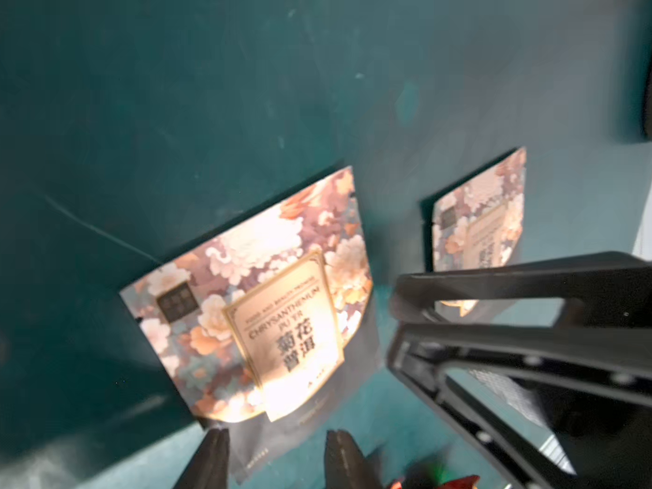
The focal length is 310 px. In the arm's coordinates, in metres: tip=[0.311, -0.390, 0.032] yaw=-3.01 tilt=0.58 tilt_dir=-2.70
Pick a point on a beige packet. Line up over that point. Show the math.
Beige packet: pixel (258, 315)
Spot straight below the gripper: (250, 409)
Error right in the image ≈ 0.004 m
Error up in the image ≈ 0.033 m
Image right, in the arm's axes = (cos(yaw), sin(yaw)) = (cos(-3.01), sin(-3.01)) = (-0.991, -0.131)
Image up, in the arm's axes = (-sin(yaw), cos(yaw)) = (0.131, -0.991)
Move = error right × image right + error up × image up = 0.004 × (-0.991, -0.131) + 0.033 × (0.131, -0.991) = (0.000, -0.033) m
Target = tip + move = (0.311, -0.390) + (0.000, -0.033) = (0.311, -0.423) m
Distance to move = √(0.000² + (-0.033)²) = 0.033 m
Lined up already (within 0.02 m)? 0.033 ≥ 0.02, so no
